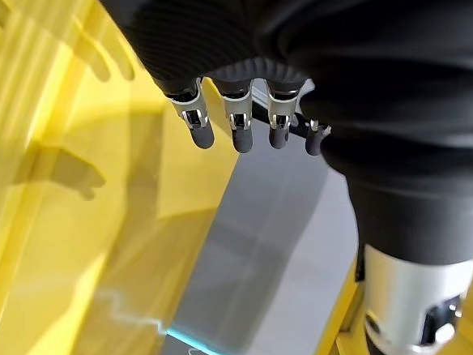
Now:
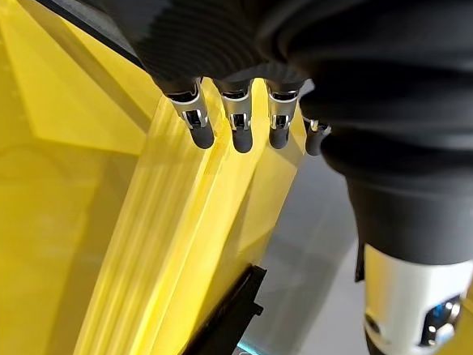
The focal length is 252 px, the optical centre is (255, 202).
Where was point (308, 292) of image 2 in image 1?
[259, 283]
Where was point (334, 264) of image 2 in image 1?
[286, 253]
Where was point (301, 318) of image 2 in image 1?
[253, 311]
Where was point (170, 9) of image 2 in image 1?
on the gripper
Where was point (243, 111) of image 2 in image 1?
on the gripper
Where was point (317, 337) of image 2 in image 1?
[269, 330]
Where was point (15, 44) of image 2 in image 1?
out of view
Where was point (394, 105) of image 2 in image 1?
on the gripper
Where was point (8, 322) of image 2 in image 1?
out of view
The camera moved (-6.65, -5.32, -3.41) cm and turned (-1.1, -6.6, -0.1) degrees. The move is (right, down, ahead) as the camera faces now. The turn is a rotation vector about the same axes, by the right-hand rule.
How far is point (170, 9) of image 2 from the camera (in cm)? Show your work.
In image 1: it moves with the camera, so can't triangulate
Depth by eye ≈ 6.5 cm
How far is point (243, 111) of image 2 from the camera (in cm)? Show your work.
In image 1: it moves with the camera, so can't triangulate
Depth by eye ≈ 15.8 cm
